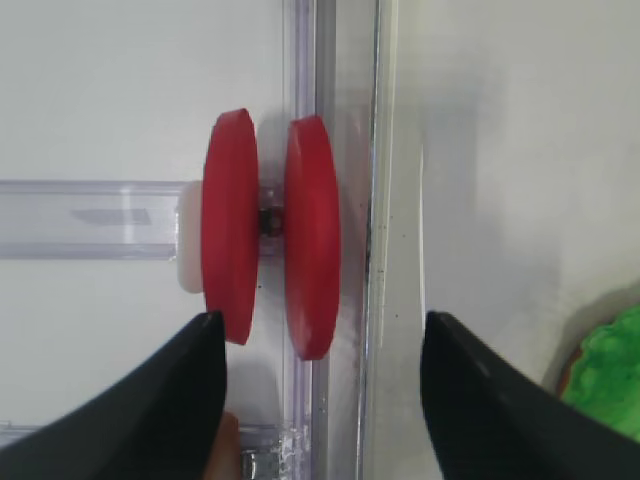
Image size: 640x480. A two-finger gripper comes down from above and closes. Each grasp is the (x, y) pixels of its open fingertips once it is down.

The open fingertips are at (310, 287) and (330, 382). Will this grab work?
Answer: No

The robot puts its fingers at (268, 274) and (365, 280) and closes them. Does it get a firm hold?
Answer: Yes

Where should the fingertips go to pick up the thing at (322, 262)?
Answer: [[273, 224], [362, 210]]

